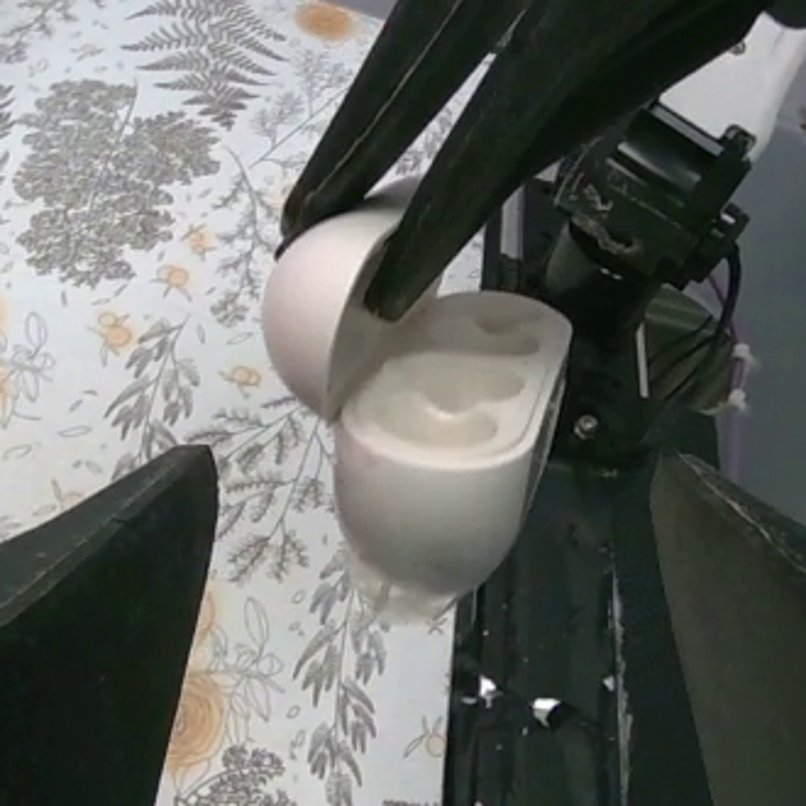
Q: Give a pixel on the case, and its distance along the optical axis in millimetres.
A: (445,413), 117 millimetres
